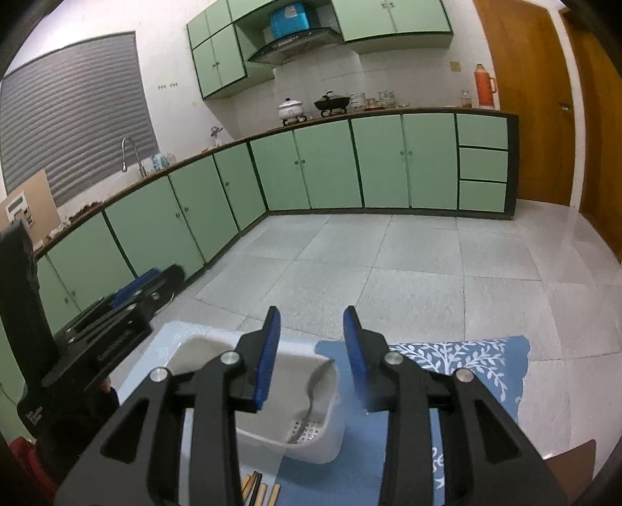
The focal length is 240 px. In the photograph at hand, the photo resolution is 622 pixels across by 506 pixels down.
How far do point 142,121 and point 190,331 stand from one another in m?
2.069

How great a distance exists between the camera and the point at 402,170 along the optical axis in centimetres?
151.5

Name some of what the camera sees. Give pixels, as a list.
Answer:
- perforated floor (312, 431)
- slim dark metal spoon (311, 394)

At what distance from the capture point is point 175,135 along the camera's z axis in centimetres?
177.5

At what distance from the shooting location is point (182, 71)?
63.83 inches

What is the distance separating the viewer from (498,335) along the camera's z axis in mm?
694

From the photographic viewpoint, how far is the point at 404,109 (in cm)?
126.7

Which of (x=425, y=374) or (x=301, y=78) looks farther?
(x=301, y=78)

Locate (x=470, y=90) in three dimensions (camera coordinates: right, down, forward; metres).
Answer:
(1.301, -1.333, 1.297)

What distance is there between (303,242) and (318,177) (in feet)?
1.846

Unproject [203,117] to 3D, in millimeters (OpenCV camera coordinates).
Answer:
(-1113, -1400, 2005)

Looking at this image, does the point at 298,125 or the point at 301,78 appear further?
the point at 301,78

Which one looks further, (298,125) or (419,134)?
(298,125)

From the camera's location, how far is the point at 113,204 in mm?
988

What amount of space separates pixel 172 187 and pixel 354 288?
1260mm

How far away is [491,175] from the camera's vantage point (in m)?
1.210

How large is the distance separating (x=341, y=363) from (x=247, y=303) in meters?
1.044

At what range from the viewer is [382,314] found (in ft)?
3.196
